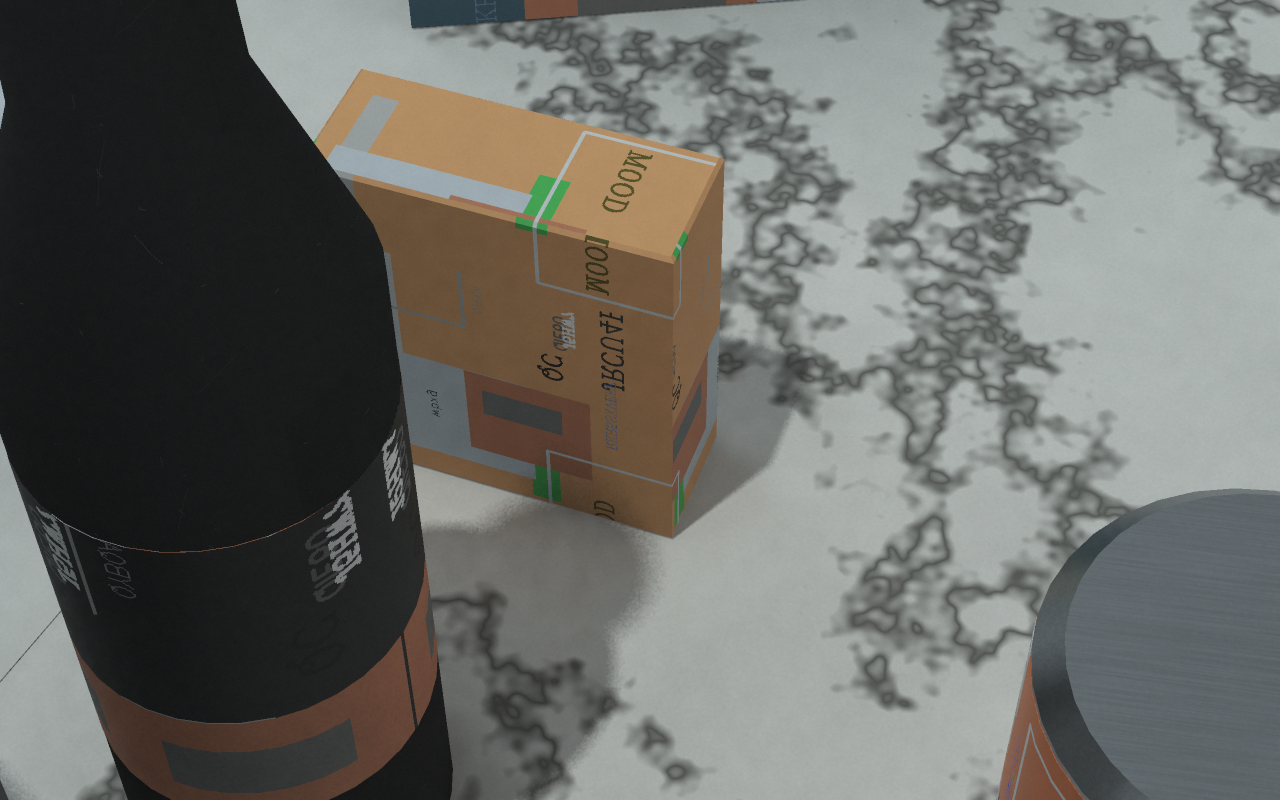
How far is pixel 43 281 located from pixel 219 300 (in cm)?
2.3

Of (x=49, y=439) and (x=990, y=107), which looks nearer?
(x=49, y=439)

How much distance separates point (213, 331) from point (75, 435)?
2.6cm

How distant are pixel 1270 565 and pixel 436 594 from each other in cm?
19.5

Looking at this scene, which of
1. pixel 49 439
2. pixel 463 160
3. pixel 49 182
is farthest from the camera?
pixel 463 160

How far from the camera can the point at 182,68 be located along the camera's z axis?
0.284m

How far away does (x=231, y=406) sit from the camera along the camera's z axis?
1.022ft

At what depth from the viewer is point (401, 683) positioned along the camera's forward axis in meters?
0.384

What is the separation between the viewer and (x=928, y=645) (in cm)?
45.7

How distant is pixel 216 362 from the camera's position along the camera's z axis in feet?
1.010

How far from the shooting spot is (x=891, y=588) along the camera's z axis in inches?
18.33

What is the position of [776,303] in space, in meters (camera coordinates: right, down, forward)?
(0.031, -0.022, 0.516)

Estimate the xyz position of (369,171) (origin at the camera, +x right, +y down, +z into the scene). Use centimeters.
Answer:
(-5.0, -4.2, 42.5)

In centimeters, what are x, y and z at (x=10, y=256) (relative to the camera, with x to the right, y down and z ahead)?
(-8.4, -1.9, 30.6)

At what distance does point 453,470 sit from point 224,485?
164mm

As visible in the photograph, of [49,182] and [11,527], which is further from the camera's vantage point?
[11,527]

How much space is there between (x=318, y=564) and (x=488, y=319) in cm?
10.7

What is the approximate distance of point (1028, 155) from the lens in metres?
0.545

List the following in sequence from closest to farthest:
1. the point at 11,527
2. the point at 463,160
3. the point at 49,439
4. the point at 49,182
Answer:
the point at 49,182
the point at 49,439
the point at 463,160
the point at 11,527

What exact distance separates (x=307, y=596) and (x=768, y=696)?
0.427ft

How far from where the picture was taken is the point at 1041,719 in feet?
1.010

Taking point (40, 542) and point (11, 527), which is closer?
point (40, 542)

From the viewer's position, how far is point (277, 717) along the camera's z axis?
36.6 centimetres
